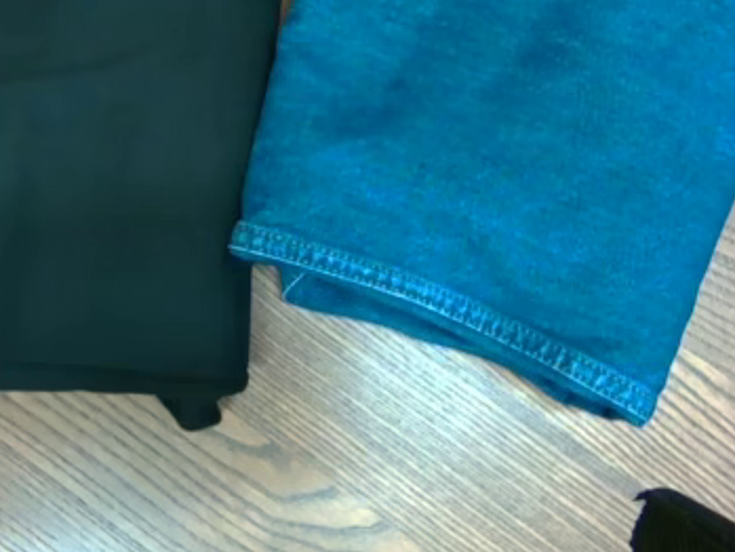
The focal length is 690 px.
Quick one: depth of the point at (432, 17)?
Answer: 329 mm
Is distance camera to the point at (184, 464) smaller than 100 mm? Write 1 for yes and 0 for no.
Answer: 0
Pick the farther one: the point at (66, 95) or the point at (622, 517).
Answer: The point at (622, 517)
the point at (649, 220) or the point at (607, 437) nearer to camera
Answer: The point at (649, 220)
distance from camera to the point at (375, 36)?
Answer: 326 mm
Kindly provide the distance between the point at (622, 517) and the point at (66, 95).
Answer: 344 mm
